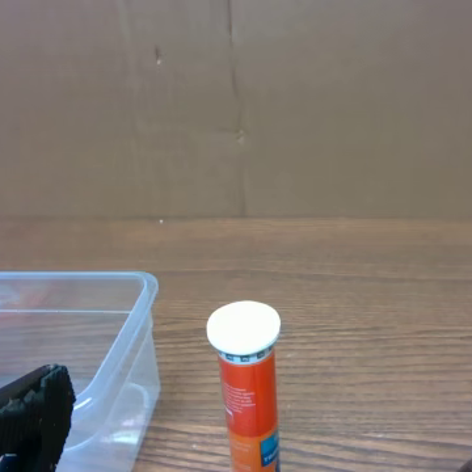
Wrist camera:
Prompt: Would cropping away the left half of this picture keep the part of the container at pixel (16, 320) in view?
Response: no

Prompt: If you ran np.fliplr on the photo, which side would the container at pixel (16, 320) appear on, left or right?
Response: right

